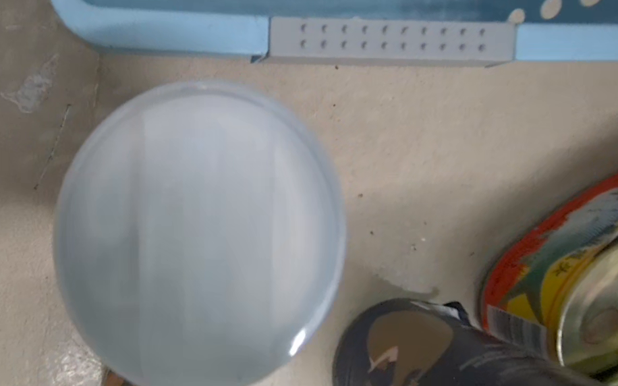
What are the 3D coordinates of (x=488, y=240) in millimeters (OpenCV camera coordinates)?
(87, 24, 276)

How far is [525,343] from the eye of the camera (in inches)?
9.94

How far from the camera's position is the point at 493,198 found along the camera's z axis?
275 millimetres

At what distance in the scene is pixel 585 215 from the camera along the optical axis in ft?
0.889

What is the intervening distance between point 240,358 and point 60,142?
14.2 cm

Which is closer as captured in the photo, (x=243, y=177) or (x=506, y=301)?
(x=243, y=177)

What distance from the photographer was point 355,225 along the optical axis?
24.7cm

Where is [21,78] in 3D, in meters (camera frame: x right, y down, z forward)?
(-0.127, -0.049, 0.177)

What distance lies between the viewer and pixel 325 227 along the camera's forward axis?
0.343 feet

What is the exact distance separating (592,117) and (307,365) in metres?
0.193

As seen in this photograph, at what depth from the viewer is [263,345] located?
9.9cm

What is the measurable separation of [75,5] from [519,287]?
231 millimetres

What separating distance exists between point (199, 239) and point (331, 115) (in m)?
0.154

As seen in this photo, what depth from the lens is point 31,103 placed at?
0.179 meters

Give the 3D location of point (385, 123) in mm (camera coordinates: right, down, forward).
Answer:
(34, -32, 249)

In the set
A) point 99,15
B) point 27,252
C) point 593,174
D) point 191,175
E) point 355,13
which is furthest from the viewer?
point 593,174

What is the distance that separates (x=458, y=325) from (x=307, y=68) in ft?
0.414

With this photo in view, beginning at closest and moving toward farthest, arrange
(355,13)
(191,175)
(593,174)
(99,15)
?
(191,175) → (99,15) → (355,13) → (593,174)

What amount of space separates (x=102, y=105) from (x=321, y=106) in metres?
0.106

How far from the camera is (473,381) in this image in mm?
182

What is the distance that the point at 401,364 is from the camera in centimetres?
20.8

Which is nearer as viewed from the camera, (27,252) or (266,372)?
(266,372)

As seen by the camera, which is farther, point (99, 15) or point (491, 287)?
point (491, 287)
